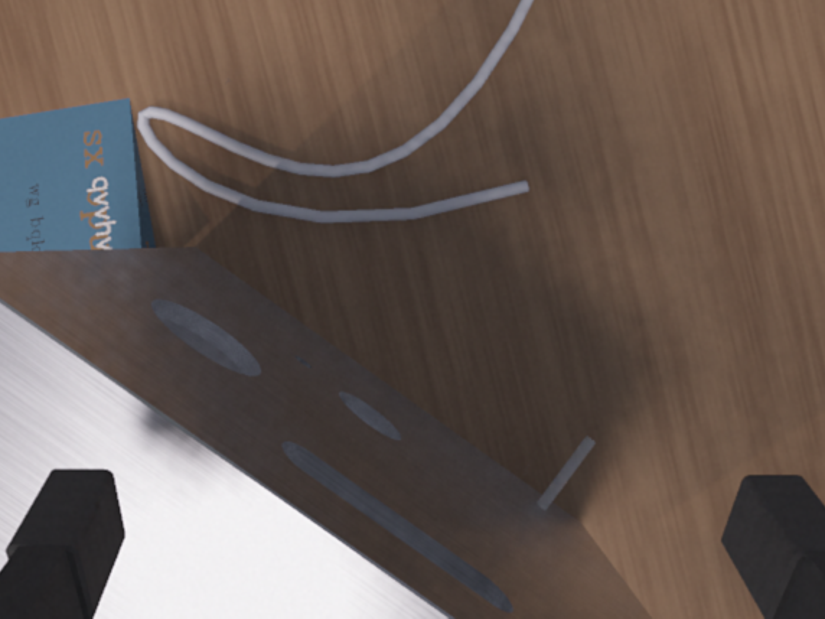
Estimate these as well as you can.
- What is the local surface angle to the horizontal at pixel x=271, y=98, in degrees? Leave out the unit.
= 0
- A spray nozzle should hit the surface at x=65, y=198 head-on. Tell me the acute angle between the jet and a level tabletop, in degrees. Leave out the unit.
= 74
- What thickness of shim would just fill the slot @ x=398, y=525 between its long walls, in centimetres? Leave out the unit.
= 1.4
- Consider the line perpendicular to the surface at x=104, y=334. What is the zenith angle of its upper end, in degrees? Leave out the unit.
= 90
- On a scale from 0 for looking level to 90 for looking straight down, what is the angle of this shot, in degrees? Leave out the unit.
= 83
